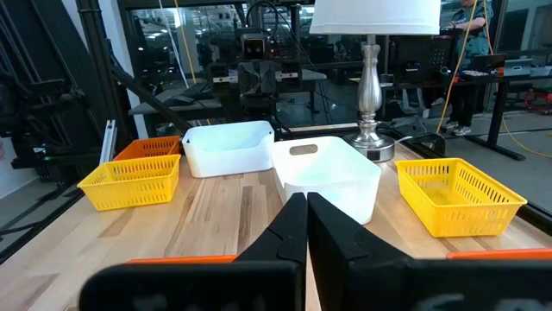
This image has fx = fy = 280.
the yellow basket at <464, 206> forward offset from the jaw tips along the approach axis (millimetres): 218
lateral correction for the yellow basket at <464, 206>: right
Wrist-cam up/down from the tool axis toward the yellow basket at <464, 206>: down
